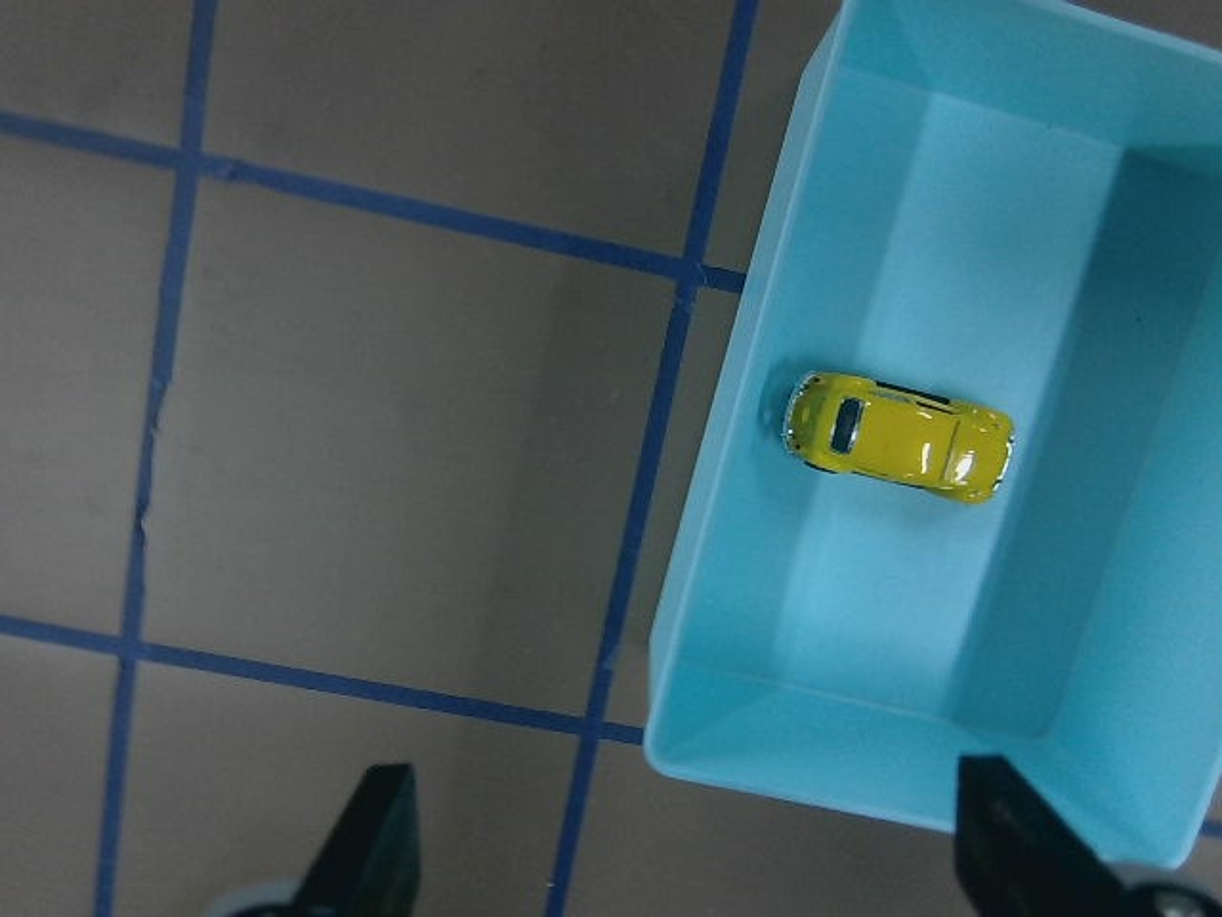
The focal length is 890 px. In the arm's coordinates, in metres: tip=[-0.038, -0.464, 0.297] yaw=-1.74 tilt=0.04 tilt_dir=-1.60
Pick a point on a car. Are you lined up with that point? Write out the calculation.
Car: pixel (860, 425)
Going straight down, the gripper lands at: (618, 508)
Error right in the image ≈ 0.111 m
Error up in the image ≈ 0.044 m
Image right, in the arm's axes = (cos(yaw), sin(yaw)) = (cos(-1.74), sin(-1.74)) = (-0.168, -0.986)
Image up, in the arm's axes = (-sin(yaw), cos(yaw)) = (0.986, -0.168)
Move = error right × image right + error up × image up = 0.111 × (-0.168, -0.986) + 0.044 × (0.986, -0.168) = (0.025, -0.117) m
Goal = tip + move = (-0.038, -0.464) + (0.025, -0.117) = (-0.013, -0.581) m
Length of the move = √(0.025² + (-0.117)²) = 0.120 m
Lined up (within 0.02 m)? 0.120 ≥ 0.02, so no
